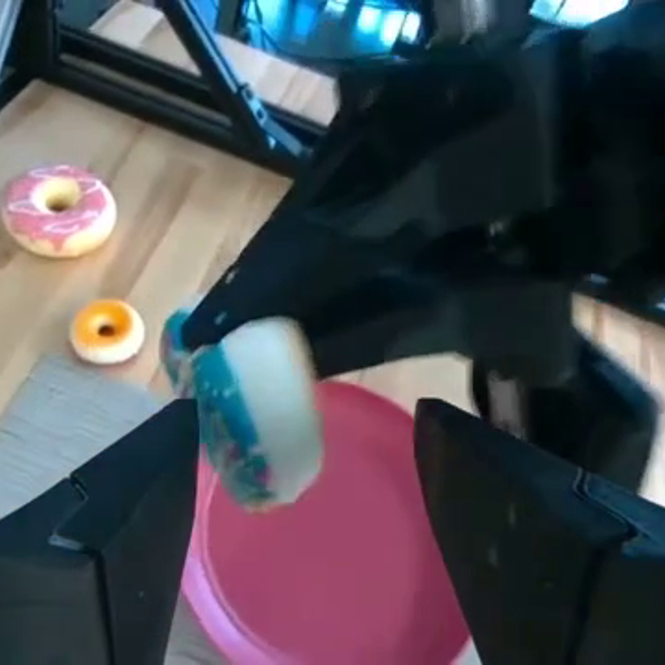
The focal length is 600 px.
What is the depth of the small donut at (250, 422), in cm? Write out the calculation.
Real size ≈ 3.3 cm
Edge pixels: (229, 333), (277, 506)
Size in the image = √((277 - 229)² + (506 - 333)²) = 180 px
Depth = focal length · real size / size in the image = 600 · 3.3 / 180 = 11.0 cm
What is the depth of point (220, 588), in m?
0.341
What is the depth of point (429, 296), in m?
0.119
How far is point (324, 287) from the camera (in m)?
0.111
